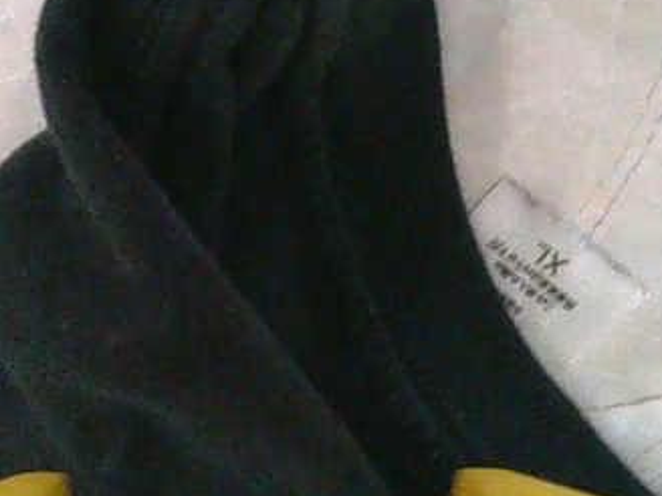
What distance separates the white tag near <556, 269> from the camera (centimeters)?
13.6 centimeters
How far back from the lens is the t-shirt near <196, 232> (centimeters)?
12.4 centimeters
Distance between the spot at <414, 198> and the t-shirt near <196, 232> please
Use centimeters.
3.5 centimeters
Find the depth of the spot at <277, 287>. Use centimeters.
12.9 centimeters
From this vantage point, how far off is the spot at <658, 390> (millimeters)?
140 millimeters
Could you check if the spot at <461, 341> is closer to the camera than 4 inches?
No
